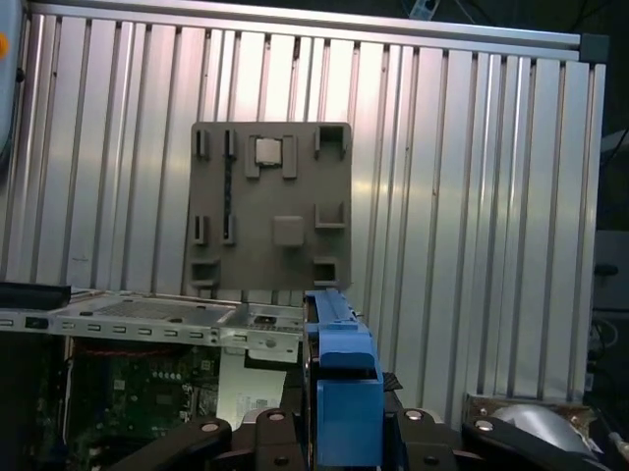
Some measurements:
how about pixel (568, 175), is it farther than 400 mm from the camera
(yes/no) Yes
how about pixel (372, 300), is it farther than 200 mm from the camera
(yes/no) Yes
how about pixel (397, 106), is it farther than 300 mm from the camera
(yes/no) Yes
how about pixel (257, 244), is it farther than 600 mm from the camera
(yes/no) No
